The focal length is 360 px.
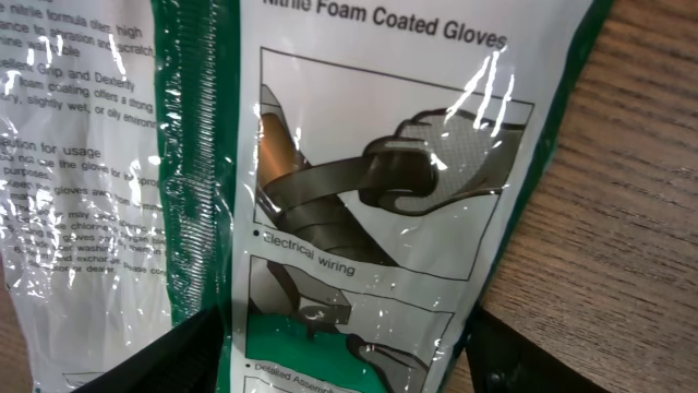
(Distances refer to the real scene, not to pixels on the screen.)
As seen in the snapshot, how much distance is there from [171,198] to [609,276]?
0.105 m

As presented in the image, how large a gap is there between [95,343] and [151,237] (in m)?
0.049

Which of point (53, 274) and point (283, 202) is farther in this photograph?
point (53, 274)

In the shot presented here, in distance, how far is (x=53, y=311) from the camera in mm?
106

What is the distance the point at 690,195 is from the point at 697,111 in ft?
0.057

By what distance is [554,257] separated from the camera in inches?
3.28

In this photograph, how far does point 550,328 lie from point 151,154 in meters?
0.108

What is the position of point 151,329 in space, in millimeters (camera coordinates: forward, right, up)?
(106, -59, -41)

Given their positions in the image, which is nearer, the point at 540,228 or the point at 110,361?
the point at 540,228

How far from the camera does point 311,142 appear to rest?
6.8 centimetres

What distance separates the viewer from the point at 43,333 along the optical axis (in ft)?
0.361

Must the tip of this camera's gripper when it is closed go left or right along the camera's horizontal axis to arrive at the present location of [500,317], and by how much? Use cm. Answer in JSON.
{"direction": "right", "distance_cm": 4.1}

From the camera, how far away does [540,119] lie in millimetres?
64

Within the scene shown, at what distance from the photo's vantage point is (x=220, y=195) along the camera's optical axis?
0.263ft

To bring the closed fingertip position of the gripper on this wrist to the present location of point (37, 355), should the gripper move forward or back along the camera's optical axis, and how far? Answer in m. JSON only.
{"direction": "forward", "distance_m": 0.019}

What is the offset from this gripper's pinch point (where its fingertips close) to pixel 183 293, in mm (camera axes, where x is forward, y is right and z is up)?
(2, -44, 8)

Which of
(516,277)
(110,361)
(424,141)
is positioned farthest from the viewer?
(110,361)

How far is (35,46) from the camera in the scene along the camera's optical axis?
3.02 inches

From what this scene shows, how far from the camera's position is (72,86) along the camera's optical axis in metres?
0.080

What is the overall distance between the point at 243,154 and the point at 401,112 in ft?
0.110

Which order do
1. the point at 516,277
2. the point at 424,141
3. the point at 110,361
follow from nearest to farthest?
the point at 424,141 → the point at 516,277 → the point at 110,361

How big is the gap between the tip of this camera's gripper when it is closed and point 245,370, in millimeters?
35

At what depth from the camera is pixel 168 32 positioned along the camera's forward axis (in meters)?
0.069

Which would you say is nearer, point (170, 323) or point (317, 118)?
point (317, 118)

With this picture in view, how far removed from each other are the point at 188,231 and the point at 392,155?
0.055m

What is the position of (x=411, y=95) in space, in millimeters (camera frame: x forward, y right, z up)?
(61, 11, 17)

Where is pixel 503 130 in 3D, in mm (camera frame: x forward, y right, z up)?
(63, 28, 12)
